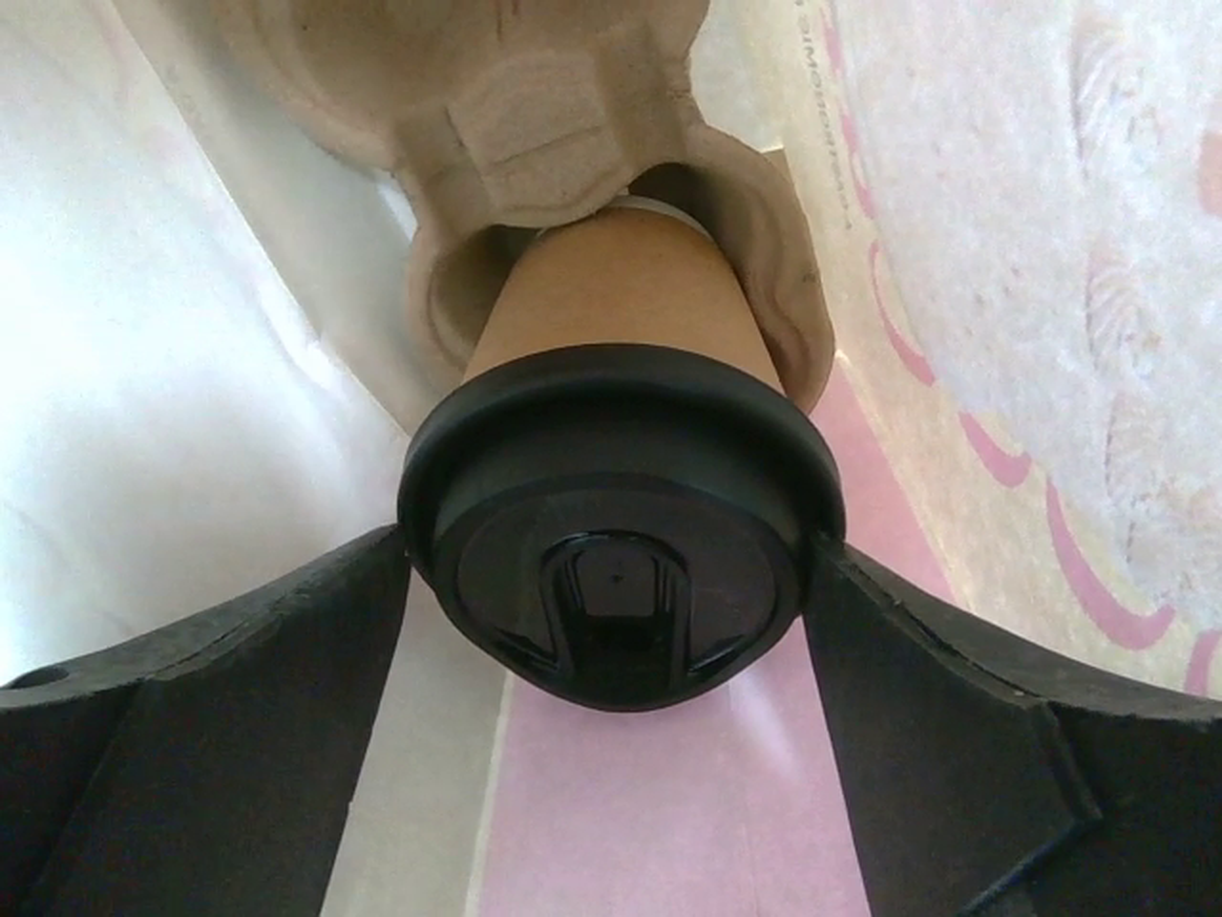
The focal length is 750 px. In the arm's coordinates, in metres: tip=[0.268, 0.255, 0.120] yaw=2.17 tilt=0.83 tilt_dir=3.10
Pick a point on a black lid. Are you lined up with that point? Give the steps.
Black lid: pixel (613, 505)
Spot straight below the gripper: (598, 547)
Gap right in the image ≈ -0.010 m
Gap up in the image ≈ 0.016 m
Image right, in the arm's axes = (cos(yaw), sin(yaw)) = (cos(2.17), sin(2.17)) = (-0.564, 0.826)
Image up, in the arm's axes = (-sin(yaw), cos(yaw)) = (-0.826, -0.564)
Move = gap right · image right + gap up · image up = -0.010 · (-0.564, 0.826) + 0.016 · (-0.826, -0.564) = (-0.008, -0.017) m
Goal = tip + move = (0.268, 0.255) + (-0.008, -0.017) = (0.260, 0.238) m
Length of the move = √((-0.008)² + (-0.017)²) = 0.019 m
Lined up (within 0.02 m)? 0.019 < 0.02, so yes
